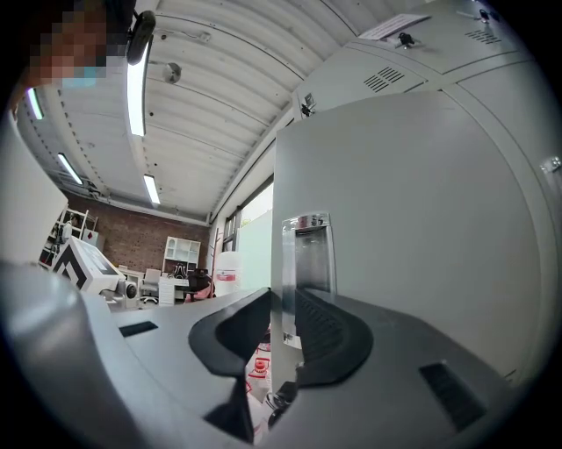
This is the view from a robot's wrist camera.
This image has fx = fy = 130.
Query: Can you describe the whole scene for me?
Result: A gripper with black fingertips is in front of an open light grey metal door that has a shiny recessed handle. Behind it is a room with a white ribbed ceiling, long strip lights and a brick wall at the far end. White furniture and assorted items stand in the background, and part of a blurred-out face shows at the top left.
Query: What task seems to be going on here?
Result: Apparently opening or closing a metal cabinet door.
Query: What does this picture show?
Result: It is a wide-angle view of a gripper with black fingers next to a grey metal cabinet door, in a room with a white ceiling and a brick wall.
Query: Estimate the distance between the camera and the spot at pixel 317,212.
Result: 11.3 centimetres
